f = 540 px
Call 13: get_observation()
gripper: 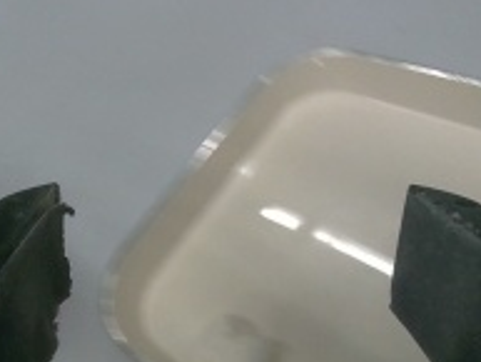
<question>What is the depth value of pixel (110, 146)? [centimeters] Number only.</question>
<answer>27.6</answer>
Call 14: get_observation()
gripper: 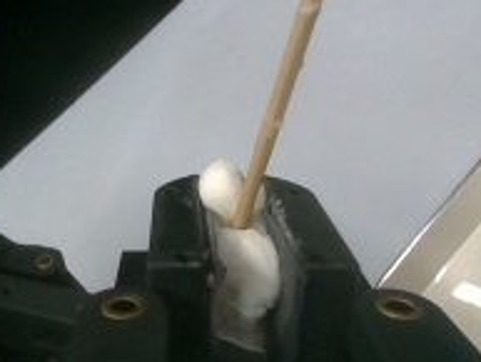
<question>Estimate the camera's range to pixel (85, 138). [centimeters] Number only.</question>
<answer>40.8</answer>
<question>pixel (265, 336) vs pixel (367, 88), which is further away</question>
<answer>pixel (367, 88)</answer>
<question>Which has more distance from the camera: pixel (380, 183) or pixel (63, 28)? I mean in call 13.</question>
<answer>pixel (63, 28)</answer>
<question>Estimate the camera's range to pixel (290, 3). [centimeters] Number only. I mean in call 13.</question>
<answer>29.7</answer>
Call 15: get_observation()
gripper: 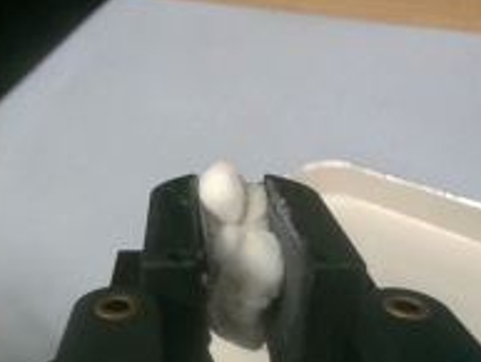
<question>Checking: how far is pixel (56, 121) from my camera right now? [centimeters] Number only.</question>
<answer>43.3</answer>
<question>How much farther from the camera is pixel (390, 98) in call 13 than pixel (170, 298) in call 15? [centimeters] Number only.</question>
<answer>15.6</answer>
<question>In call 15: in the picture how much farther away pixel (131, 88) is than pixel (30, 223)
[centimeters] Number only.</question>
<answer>6.7</answer>
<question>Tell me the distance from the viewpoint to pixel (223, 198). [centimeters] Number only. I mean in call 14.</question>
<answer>9.9</answer>
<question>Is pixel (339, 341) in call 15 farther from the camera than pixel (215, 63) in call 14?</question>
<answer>Nope.</answer>
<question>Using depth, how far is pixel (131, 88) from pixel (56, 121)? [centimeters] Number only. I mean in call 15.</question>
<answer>6.9</answer>
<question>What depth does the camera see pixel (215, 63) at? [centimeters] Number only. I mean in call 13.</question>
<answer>28.7</answer>
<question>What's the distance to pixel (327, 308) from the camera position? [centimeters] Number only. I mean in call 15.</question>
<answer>7.9</answer>
